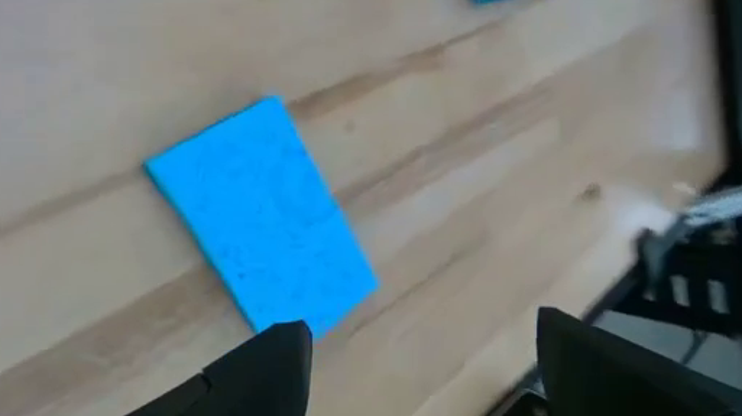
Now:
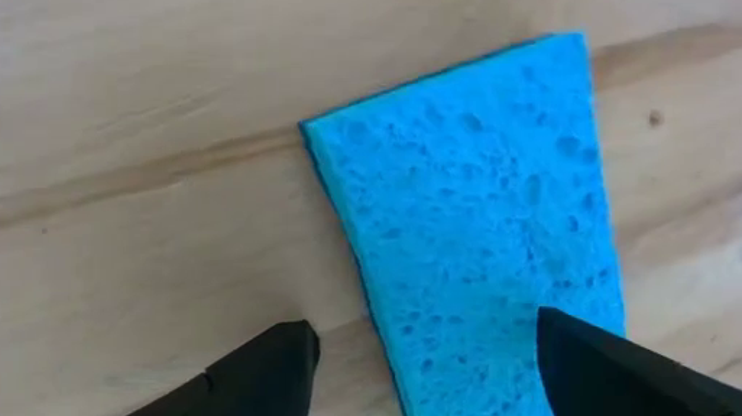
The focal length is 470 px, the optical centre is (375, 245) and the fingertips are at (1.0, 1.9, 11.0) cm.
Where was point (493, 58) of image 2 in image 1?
[235, 116]
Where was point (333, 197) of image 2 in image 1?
[171, 201]
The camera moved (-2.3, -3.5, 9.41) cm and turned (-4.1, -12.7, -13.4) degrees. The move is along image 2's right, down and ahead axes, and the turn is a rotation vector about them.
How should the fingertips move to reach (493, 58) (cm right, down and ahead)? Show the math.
In image 1: (235, 116)
Lens distortion: small
Corrected for the turn = (235, 116) rotated by (4.1, 12.7, 13.4) degrees = (377, 67)
Disparity in x = 377 - 493 = -116 px
Pixels from centre = 377 - 375 = 2 px
Depth = (focal length × move right - pixels from centre × move ahead) / disparity = (470 × (-2.3) - 2 × 9.41) / (-116) = (-1081 - 18.82) / (-116) = -1099.82 / (-116) = 9.5 cm
Right of the camera = (x - centre x) × depth / focal length = (493 - 375) × 9.5 / 470 = 2.4 cm
Down from the camera = (y - centre y) × depth / focal length = (58 - 245) × 9.5 / 470 = -3.8 cm
From the fingertips = (right, down, depth) - fingertips = (2.4, -3.8, 9.5) - (1.0, 1.9, 11.0) = (1.4, -5.7, -1.5) cm
Between the fingers? no
